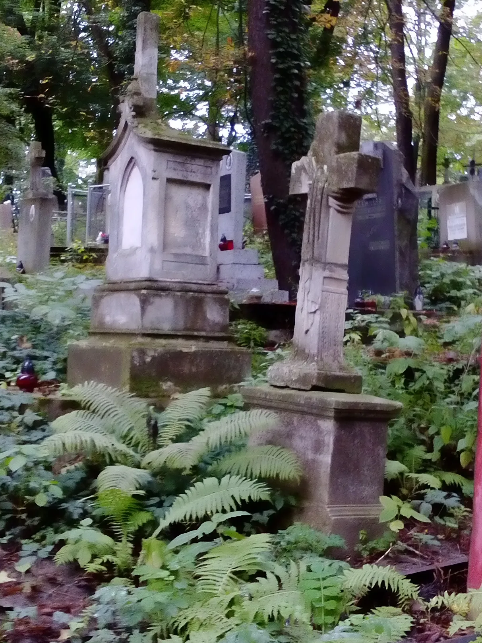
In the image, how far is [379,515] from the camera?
449 cm

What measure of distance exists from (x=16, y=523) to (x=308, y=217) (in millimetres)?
2380

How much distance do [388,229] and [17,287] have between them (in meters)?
4.78

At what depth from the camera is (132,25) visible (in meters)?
17.9

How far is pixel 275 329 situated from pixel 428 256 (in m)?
6.47

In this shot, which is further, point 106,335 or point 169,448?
point 106,335

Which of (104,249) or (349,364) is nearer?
(349,364)

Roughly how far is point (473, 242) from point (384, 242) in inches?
213

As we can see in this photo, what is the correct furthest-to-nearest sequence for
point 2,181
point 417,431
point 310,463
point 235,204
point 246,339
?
point 2,181
point 235,204
point 246,339
point 417,431
point 310,463

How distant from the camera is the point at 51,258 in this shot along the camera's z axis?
53.7 ft

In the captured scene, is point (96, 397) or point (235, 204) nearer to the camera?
point (96, 397)

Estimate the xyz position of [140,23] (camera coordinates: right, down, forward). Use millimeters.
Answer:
(-859, -2569, 7318)

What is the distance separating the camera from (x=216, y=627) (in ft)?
10.3

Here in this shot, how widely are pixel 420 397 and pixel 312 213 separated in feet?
5.79

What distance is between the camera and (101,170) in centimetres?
2522

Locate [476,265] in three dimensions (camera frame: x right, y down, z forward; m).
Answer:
(4.17, -1.00, 14.72)

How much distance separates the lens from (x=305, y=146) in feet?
31.7

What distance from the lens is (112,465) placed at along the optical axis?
4887 millimetres

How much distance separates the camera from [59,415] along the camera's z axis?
234 inches

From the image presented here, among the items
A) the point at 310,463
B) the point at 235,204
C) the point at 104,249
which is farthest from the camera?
the point at 104,249

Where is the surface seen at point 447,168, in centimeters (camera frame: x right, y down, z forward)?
(753, -556, 3032)

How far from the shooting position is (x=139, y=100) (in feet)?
22.7

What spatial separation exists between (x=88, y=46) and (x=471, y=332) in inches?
625
